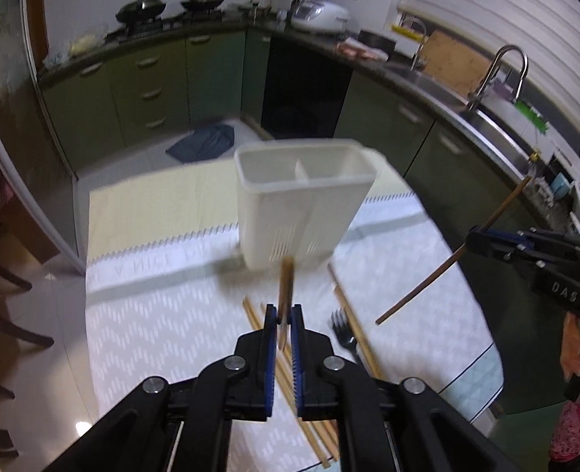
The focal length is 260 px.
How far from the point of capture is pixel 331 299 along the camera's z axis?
34.0 centimetres

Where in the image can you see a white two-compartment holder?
(302, 209)

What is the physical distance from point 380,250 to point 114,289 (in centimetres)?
40.6

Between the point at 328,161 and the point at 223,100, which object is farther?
the point at 223,100

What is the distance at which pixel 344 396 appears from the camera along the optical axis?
6.4 centimetres

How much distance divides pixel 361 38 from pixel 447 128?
0.715 m

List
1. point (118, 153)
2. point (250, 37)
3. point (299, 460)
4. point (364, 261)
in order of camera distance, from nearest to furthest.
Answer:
point (299, 460) < point (364, 261) < point (250, 37) < point (118, 153)

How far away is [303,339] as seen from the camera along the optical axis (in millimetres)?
96

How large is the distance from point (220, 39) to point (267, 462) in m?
1.809

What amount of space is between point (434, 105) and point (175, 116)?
1508 mm

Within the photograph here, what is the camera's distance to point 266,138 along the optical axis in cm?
167.1

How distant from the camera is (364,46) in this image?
0.867 m

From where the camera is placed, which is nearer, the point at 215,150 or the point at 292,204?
the point at 292,204

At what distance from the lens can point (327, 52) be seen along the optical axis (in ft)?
3.007

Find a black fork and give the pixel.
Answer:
(344, 335)

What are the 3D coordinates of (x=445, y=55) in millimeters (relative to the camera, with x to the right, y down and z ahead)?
(803, -938, 905)

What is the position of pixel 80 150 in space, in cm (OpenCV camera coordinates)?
(-129.4, -56.2, 115.8)

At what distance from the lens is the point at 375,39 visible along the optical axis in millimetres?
949

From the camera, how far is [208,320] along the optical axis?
297 millimetres
